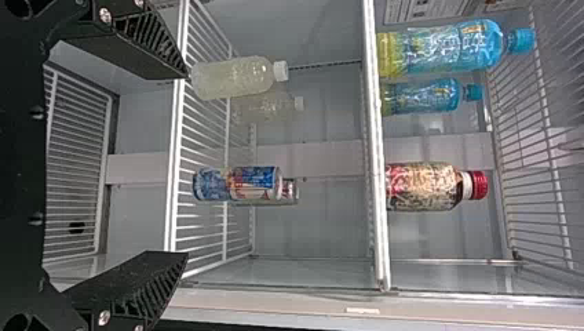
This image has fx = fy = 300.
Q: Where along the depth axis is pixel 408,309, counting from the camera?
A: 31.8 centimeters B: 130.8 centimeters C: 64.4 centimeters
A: A
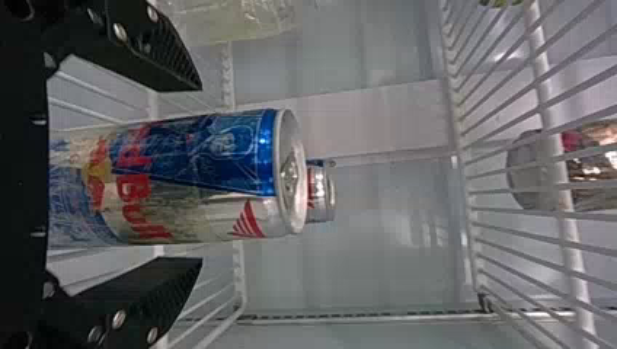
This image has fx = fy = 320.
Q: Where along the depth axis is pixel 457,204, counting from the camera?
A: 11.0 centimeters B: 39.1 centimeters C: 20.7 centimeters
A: B
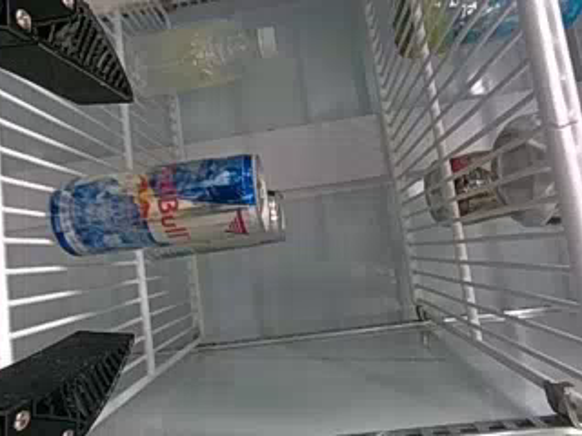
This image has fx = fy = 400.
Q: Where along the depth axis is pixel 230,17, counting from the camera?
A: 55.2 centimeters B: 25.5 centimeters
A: A
